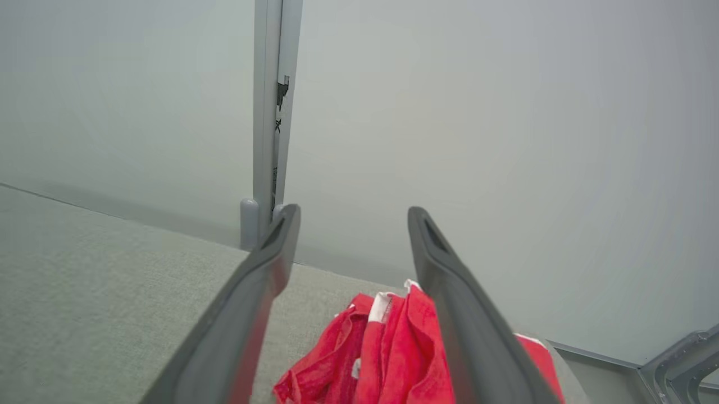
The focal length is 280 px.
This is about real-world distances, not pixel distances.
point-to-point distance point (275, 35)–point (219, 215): 0.38 m
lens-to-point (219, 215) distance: 0.60 m
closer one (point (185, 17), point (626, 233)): point (185, 17)
